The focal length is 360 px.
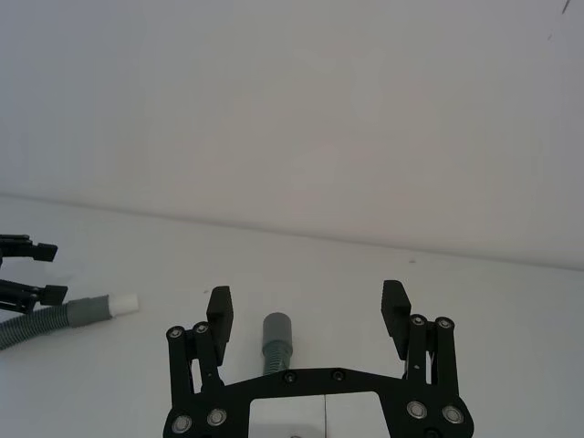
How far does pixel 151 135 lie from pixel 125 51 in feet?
0.39

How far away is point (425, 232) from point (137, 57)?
0.48m

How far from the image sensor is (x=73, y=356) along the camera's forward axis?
322 millimetres

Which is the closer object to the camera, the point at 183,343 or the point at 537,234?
the point at 183,343

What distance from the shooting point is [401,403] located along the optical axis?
0.343ft

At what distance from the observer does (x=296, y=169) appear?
529 millimetres

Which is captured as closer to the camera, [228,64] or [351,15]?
[351,15]

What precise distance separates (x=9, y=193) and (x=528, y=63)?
846mm

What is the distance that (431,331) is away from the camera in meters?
0.14

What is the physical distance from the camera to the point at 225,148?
534mm

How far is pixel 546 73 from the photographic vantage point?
41.5 centimetres

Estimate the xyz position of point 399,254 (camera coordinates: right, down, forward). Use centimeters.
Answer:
(15.4, 5.1, 52.3)

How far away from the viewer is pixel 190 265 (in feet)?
1.53

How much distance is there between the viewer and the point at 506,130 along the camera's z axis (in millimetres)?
451

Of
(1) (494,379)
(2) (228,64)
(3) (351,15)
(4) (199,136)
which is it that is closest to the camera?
(1) (494,379)

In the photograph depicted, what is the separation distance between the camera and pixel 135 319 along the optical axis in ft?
1.22

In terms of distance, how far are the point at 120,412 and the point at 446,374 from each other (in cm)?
25.7

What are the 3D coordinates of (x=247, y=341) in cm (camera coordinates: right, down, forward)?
(-4.4, 11.8, 34.5)

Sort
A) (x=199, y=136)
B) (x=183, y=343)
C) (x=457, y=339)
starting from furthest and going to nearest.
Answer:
(x=199, y=136) → (x=457, y=339) → (x=183, y=343)

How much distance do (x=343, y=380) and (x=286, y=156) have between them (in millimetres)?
431

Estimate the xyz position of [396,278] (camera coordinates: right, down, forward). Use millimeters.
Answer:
(133, 77, 463)

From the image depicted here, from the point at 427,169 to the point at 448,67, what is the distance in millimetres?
131

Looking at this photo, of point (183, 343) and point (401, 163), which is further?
point (401, 163)
